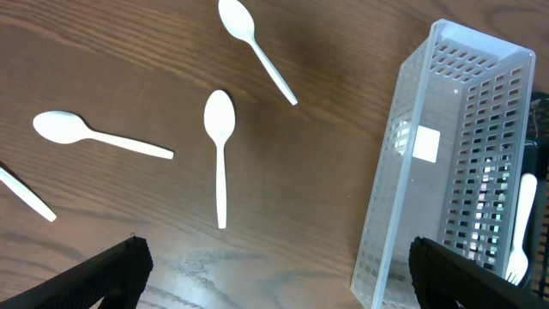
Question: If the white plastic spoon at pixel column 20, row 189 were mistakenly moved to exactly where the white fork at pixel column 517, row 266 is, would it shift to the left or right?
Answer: right

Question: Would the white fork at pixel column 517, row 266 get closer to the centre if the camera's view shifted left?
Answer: no

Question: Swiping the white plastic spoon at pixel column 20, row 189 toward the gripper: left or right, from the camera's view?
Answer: right

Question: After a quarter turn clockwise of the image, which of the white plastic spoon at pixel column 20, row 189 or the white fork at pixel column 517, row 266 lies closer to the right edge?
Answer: the white plastic spoon

